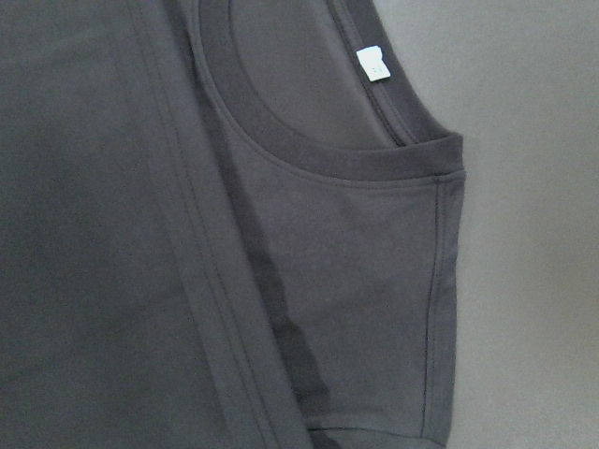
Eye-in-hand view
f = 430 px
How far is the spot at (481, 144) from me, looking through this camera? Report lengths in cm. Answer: 22.8 cm
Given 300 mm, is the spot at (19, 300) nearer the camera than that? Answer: yes
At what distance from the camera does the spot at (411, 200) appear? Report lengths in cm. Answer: 22.4 cm
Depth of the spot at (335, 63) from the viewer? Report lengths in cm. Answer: 23.4 cm
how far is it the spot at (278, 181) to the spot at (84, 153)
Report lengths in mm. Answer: 105 mm
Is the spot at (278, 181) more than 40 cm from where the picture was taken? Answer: no
